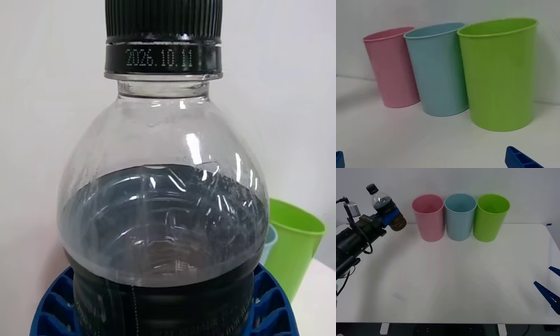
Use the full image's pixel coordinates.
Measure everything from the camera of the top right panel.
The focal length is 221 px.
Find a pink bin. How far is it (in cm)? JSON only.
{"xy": [393, 66], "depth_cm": 61.8}
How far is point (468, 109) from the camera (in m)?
0.597
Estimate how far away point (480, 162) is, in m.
0.420
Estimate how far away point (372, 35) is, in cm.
70.1
